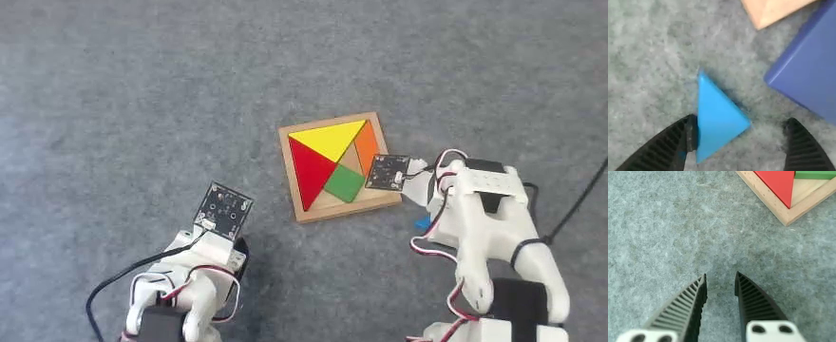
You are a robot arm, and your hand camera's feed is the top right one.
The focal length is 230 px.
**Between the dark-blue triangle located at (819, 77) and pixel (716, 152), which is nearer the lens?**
the dark-blue triangle located at (819, 77)

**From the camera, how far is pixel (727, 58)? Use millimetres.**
104 millimetres

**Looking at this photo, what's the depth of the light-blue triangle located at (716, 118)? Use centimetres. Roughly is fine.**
11 centimetres

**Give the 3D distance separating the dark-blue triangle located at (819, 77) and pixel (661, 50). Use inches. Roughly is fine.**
3 inches

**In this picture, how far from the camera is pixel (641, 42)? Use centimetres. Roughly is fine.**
10 centimetres

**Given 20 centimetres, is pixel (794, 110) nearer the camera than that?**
yes

